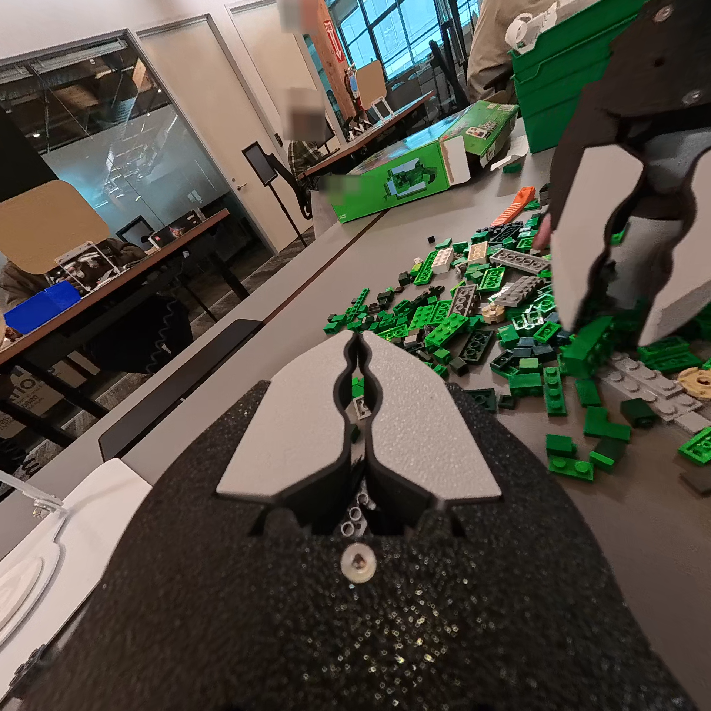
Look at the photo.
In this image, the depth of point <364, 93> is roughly 224 cm.
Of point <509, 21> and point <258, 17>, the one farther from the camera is point <258, 17>.
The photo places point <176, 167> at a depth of 329 cm.
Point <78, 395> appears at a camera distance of 150 cm.
